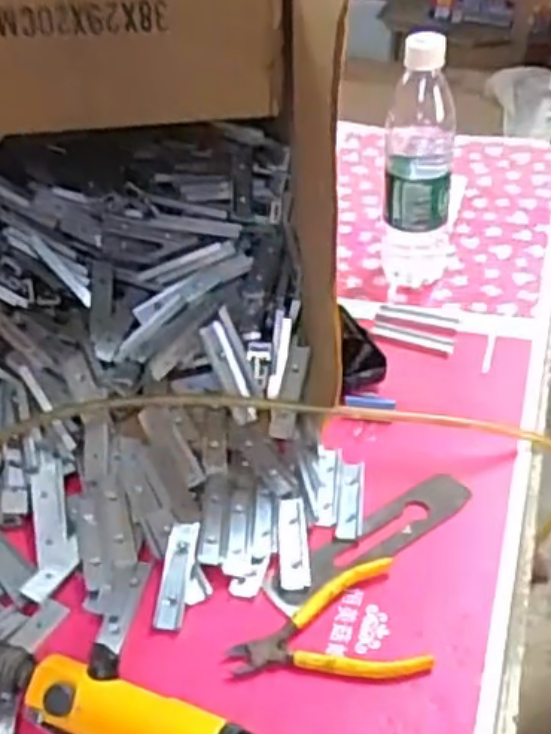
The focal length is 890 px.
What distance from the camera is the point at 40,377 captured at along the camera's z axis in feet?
2.345

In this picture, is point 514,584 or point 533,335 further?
point 533,335

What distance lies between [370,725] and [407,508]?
0.175 meters

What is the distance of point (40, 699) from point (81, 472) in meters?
0.205

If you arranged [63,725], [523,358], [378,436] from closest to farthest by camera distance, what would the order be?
[63,725]
[378,436]
[523,358]

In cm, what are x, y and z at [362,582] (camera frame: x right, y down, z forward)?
(5.8, 14.4, 58.1)

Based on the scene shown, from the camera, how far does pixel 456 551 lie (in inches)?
23.79

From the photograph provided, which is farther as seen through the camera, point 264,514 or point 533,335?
point 533,335

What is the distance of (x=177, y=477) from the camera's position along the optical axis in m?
0.652

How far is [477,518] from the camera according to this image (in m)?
0.629

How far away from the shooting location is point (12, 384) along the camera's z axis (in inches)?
27.73

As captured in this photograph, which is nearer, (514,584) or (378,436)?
(514,584)

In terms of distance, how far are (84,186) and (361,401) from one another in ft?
0.988

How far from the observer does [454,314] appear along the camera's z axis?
0.821m

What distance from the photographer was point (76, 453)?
26.43 inches

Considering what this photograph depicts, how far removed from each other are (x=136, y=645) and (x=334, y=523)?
0.165 meters

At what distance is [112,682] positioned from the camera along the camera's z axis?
492 millimetres

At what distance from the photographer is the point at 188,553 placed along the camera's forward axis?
601 mm

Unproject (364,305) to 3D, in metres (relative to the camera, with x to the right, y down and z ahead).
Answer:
(0.084, -0.056, 0.840)

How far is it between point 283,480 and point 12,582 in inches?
7.99

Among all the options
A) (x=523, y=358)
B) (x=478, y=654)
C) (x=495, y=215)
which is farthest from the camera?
(x=495, y=215)

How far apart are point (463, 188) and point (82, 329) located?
47.3 centimetres

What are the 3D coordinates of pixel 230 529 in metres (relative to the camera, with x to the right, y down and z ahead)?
(-0.032, 0.115, 0.620)
